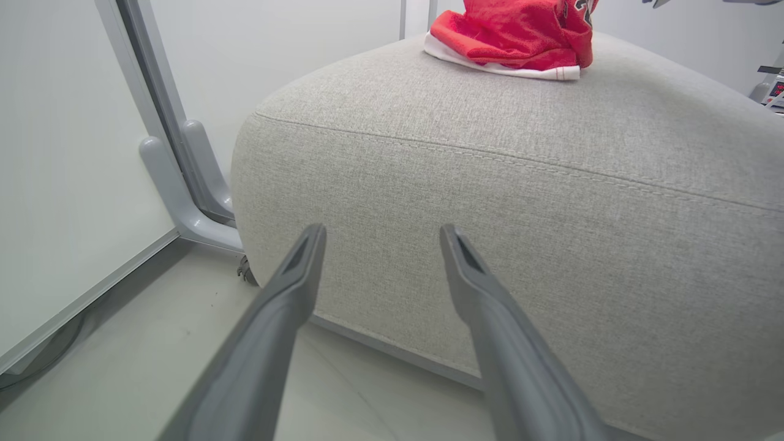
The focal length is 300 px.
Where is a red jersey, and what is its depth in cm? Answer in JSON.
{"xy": [514, 36], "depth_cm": 26.1}
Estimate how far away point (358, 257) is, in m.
0.267
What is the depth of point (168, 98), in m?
0.473
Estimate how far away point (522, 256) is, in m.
0.207
